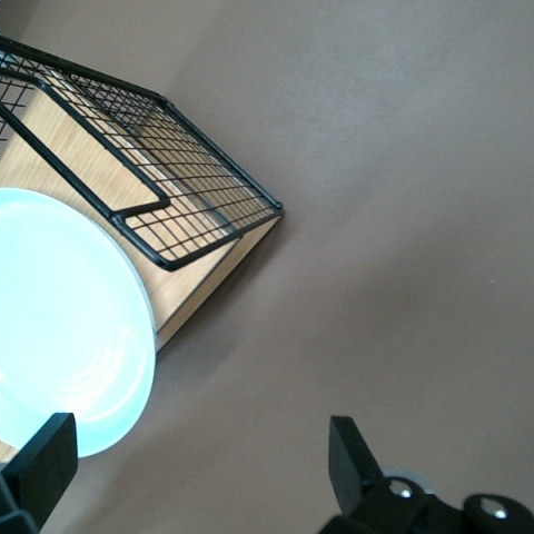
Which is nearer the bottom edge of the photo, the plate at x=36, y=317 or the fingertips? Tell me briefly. The fingertips are closer to the bottom edge than the plate at x=36, y=317.
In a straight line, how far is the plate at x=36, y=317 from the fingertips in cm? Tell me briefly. Roughly 19.0 cm.
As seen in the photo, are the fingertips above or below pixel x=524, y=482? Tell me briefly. In the photo, the fingertips are above pixel x=524, y=482.
